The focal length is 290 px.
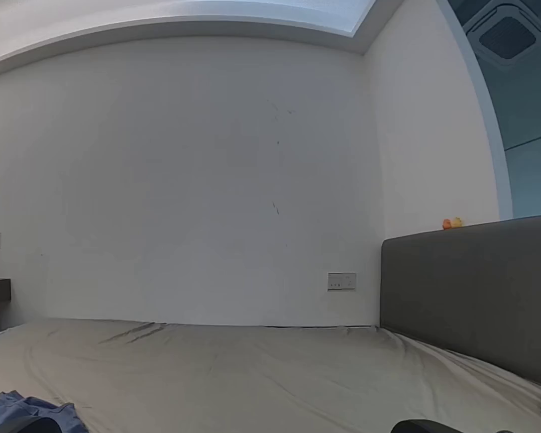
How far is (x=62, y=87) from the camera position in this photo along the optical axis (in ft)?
4.83

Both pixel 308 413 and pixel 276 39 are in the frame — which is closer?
pixel 308 413

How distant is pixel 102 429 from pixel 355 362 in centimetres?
81.4

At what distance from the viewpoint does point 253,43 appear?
1.77 metres

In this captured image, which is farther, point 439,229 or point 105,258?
point 105,258

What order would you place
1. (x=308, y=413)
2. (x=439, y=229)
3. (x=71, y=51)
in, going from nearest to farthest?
1. (x=308, y=413)
2. (x=439, y=229)
3. (x=71, y=51)

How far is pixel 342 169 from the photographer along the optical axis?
1.69m

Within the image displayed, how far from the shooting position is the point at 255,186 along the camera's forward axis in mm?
1575

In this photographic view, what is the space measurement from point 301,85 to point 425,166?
0.91 metres

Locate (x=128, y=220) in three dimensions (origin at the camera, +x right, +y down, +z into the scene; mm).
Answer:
(-755, -1, 1411)

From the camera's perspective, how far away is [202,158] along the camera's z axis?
1.55 m

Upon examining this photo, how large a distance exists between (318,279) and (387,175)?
30.27 inches

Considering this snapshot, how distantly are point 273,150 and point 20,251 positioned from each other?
1618mm

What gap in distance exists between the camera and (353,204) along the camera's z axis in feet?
5.47

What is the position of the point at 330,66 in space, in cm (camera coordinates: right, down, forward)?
(43.3, -105.0, 183.6)

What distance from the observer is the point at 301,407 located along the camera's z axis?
21.55 inches

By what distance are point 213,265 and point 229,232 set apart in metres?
0.20

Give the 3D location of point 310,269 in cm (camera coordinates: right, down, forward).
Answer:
(22.4, 28.4, 154.7)

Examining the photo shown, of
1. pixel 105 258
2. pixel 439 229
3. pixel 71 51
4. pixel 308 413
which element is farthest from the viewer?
pixel 71 51

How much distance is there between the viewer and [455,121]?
1104 millimetres

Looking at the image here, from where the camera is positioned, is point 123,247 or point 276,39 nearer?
point 123,247

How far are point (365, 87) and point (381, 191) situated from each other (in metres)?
0.75

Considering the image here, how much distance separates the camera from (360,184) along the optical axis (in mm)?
1698
